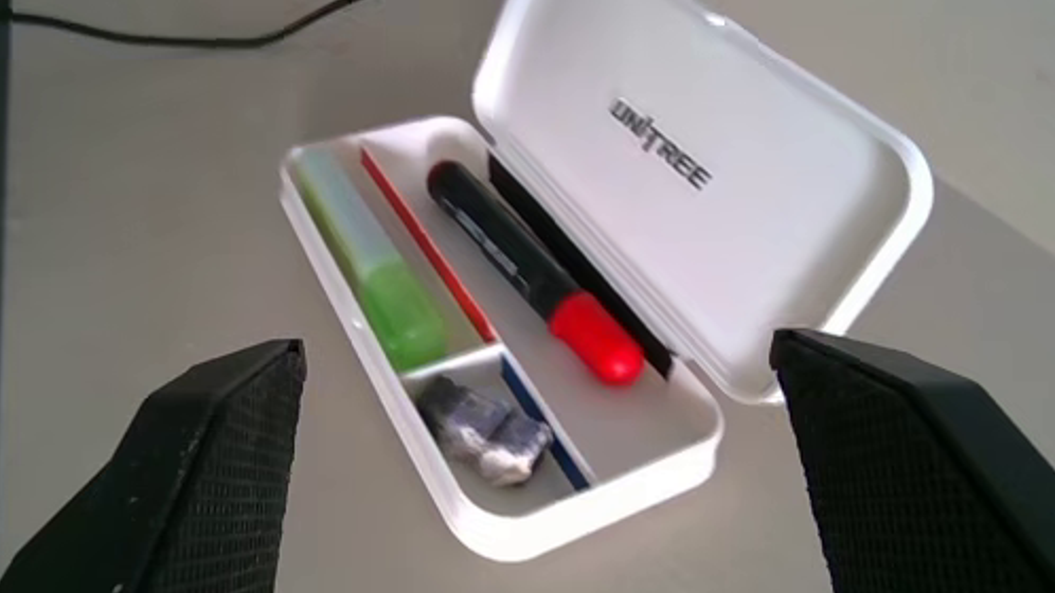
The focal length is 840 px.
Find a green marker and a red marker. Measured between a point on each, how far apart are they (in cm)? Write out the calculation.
Green marker: pixel (395, 301), depth ≈ 27.9 cm
Red marker: pixel (575, 316), depth ≈ 28.3 cm
Offset in the image plane ≈ 6.1 cm
Depth offset = 28.3 − 27.9 = 0.4 cm
Total distance = √(offset in the image plane² + depth offset²) = √(6.1² + 0.4²) = 6.1 cm
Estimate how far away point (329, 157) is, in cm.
34.2
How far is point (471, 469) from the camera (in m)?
0.252
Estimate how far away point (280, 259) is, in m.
0.326
